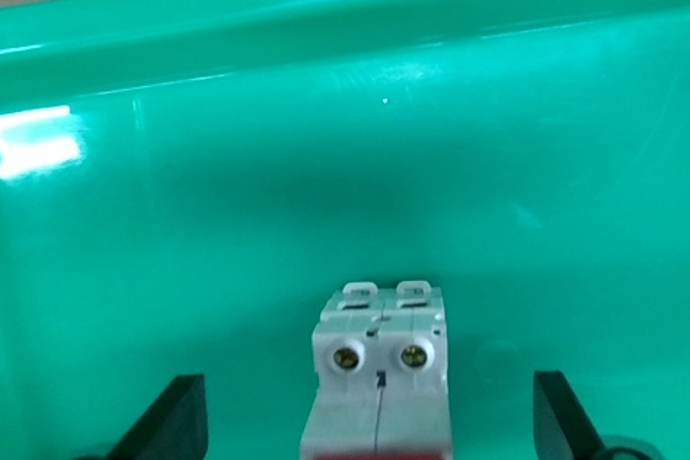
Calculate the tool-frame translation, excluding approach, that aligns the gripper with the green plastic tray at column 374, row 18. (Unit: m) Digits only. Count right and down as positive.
(+0.002, -0.106)
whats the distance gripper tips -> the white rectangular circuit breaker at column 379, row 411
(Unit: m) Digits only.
0.023
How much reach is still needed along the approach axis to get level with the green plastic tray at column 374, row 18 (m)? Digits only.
0.013
